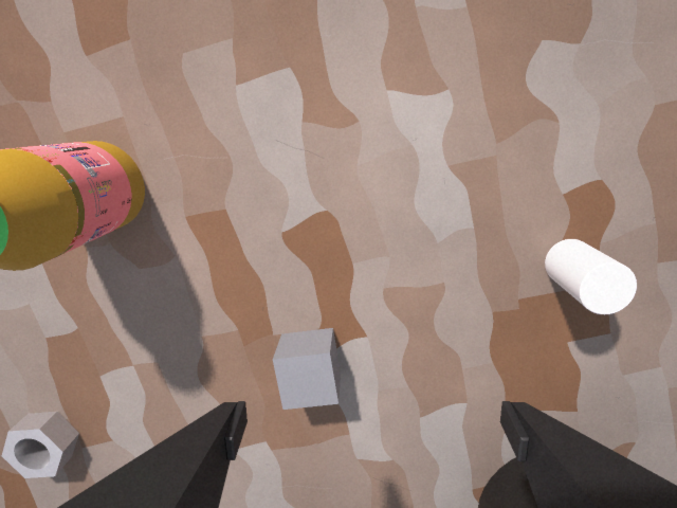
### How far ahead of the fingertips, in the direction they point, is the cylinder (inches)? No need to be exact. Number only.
3

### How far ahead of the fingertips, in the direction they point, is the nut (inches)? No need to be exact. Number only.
5

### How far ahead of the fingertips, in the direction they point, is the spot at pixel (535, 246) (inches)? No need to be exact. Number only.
5

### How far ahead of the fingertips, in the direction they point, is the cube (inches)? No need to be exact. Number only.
4

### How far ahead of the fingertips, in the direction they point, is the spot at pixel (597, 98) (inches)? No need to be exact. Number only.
5

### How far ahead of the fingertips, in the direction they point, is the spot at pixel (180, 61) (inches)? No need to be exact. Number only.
5

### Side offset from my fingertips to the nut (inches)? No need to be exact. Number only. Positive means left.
+8

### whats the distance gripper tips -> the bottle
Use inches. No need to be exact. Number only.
5

